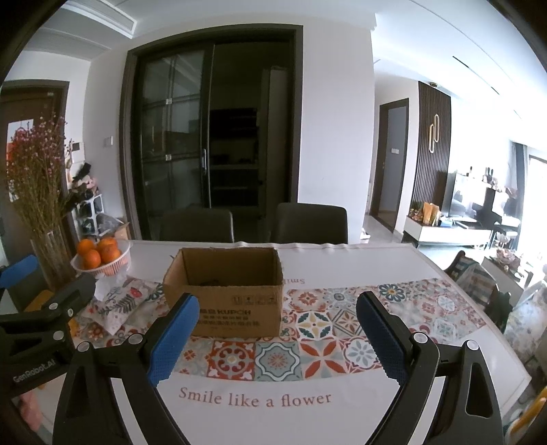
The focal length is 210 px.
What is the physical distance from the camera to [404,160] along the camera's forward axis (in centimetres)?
251.2

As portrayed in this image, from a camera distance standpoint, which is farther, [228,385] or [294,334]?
[294,334]

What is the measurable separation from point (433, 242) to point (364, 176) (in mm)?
1615

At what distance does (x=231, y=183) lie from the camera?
5.955 ft

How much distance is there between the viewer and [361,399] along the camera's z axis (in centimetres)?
27.5

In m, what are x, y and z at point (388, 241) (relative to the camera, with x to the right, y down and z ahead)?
(1.582, 0.082, 2.699)

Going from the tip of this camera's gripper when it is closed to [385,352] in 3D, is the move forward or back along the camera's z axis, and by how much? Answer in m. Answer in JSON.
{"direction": "back", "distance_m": 0.053}

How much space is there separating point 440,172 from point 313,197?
2245mm

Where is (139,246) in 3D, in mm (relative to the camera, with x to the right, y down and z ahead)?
(-604, 48, 785)

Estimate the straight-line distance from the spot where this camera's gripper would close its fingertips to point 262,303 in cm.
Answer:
26.7

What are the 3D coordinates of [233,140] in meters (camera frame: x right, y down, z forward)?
(-0.368, -0.812, 1.648)

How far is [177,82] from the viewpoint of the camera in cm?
128.2

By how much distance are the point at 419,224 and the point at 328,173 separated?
159.2 centimetres

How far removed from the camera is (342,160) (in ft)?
4.98

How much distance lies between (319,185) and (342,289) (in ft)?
3.79

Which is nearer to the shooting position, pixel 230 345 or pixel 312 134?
pixel 230 345

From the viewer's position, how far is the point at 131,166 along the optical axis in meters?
1.51

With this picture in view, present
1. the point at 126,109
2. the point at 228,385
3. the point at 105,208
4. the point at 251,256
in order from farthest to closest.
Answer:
the point at 105,208 > the point at 126,109 > the point at 251,256 > the point at 228,385

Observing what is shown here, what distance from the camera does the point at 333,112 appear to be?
1.36 meters

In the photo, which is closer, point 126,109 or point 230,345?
point 230,345

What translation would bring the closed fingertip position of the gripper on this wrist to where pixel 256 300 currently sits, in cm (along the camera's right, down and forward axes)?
(-3.8, 8.3, 24.4)

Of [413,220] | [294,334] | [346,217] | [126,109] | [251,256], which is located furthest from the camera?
[413,220]

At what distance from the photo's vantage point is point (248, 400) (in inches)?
11.21

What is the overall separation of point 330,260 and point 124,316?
68.4cm

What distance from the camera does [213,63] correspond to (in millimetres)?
1272

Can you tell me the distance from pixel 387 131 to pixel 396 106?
608 mm

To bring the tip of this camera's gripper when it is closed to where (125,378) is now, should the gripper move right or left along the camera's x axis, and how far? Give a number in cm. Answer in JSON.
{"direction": "left", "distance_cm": 5.4}
